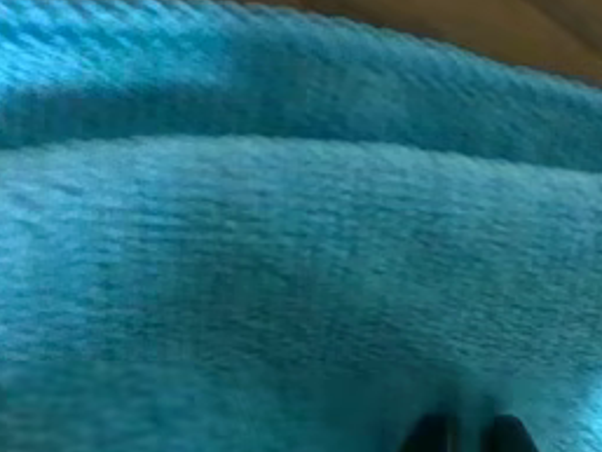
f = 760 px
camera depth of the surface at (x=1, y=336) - 8.5 centimetres
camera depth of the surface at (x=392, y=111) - 9.0 centimetres
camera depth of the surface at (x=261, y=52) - 8.6 centimetres
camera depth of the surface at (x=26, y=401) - 8.7 centimetres
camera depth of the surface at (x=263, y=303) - 8.8 centimetres
